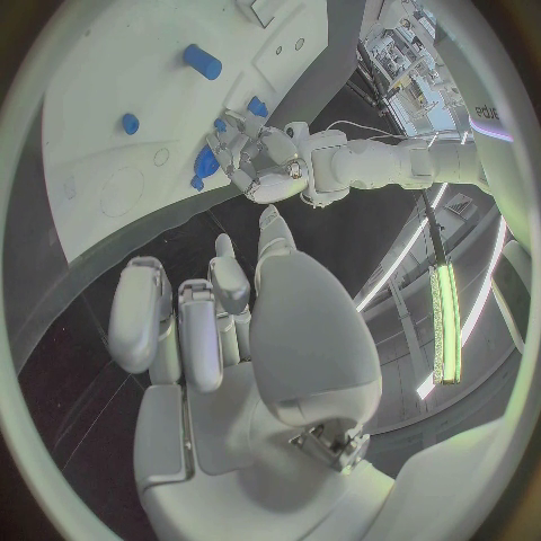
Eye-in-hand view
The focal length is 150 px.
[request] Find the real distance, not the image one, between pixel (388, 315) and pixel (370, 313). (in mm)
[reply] 392 mm
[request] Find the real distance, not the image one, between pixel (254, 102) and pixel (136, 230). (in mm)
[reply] 269 mm
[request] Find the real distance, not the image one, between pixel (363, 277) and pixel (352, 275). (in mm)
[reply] 102 mm
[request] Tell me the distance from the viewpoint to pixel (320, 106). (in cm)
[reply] 46.7 cm
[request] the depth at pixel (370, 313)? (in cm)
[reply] 260.5 cm
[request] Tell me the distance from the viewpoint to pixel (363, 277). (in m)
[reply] 1.013 m
